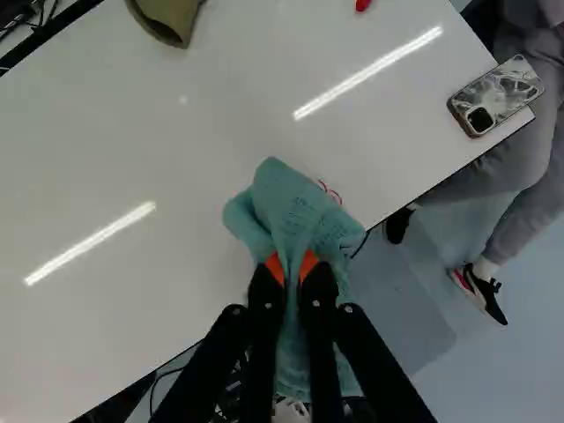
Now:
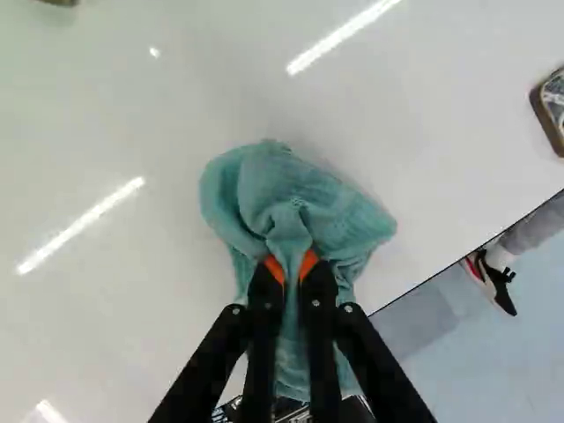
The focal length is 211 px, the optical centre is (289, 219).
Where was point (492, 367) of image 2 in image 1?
[495, 389]
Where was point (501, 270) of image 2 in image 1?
[488, 281]
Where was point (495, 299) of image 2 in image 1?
[486, 309]
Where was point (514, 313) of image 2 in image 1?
[504, 322]
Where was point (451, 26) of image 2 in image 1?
[396, 69]
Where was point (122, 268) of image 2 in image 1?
[195, 200]
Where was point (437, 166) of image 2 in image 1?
[394, 143]
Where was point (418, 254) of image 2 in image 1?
[386, 196]
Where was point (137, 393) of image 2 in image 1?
[188, 296]
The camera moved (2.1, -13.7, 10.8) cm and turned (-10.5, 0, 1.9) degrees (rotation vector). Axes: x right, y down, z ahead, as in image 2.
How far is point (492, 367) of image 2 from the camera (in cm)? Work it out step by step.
Match in image 1: (495, 389)
Lens distortion: too large to triangulate
Depth ≈ 108.3 cm
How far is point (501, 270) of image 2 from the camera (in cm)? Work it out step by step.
Match in image 1: (488, 281)
Lens distortion: small
Without the rotation = (488, 281) rotated by (10.5, 0, -1.9) degrees = (483, 234)
Shift in y = 234 - 270 = -36 px
Pixels from centre = 234 - 219 = 15 px
Depth = (focal length * move down - pixels from centre * move ahead) / shift = (211 * (-13.7) - 15 * 10.8) / (-36) = (-2890.7 - 162) / (-36) = -3052.7 / (-36) = 84.8 cm
